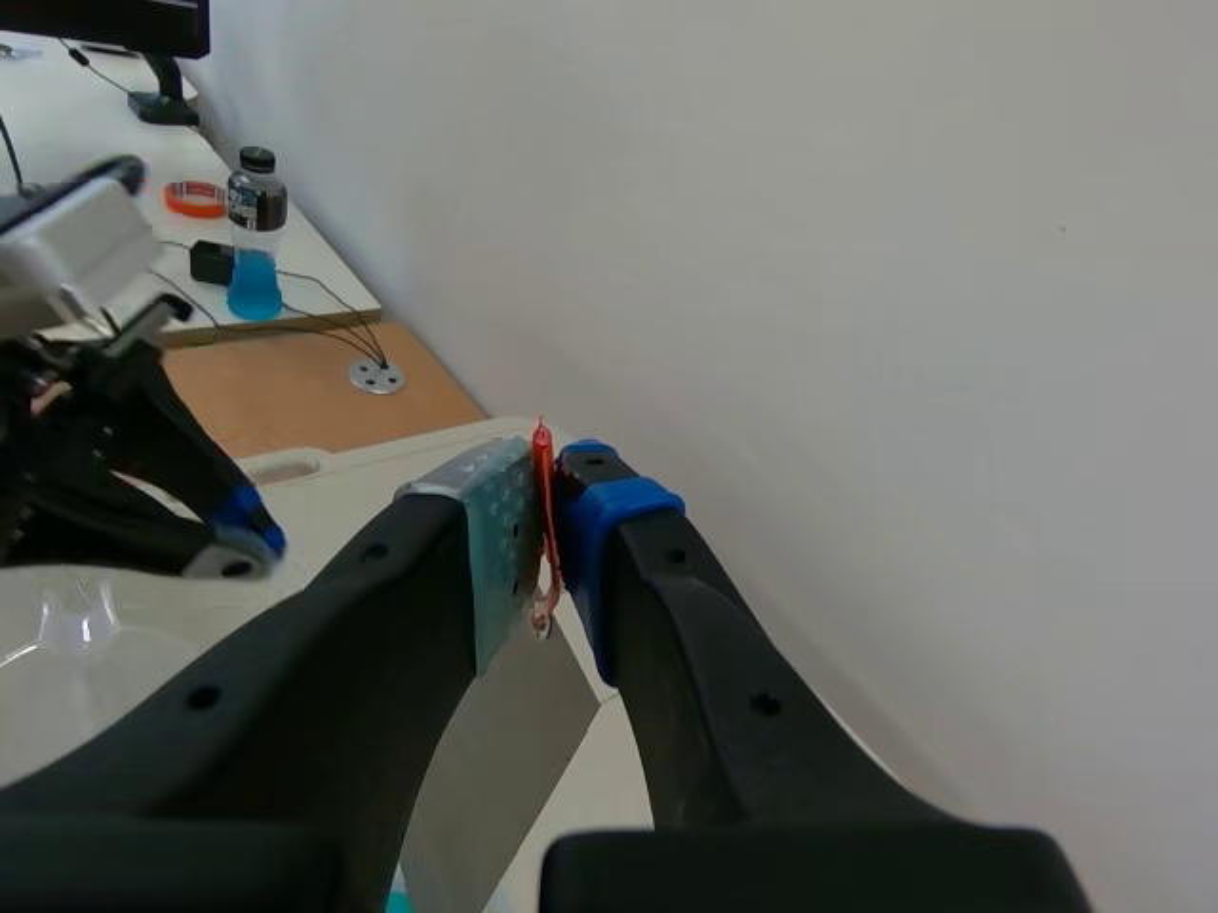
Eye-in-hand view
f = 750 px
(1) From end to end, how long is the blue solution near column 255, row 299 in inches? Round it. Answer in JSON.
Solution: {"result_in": 3}
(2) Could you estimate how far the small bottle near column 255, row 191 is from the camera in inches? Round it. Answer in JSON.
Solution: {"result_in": 35}
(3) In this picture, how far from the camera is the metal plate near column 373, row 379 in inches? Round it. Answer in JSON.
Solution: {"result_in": 39}
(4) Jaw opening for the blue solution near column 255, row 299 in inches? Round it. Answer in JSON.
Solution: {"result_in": 2}
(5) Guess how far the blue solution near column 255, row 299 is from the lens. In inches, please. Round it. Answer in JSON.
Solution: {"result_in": 39}
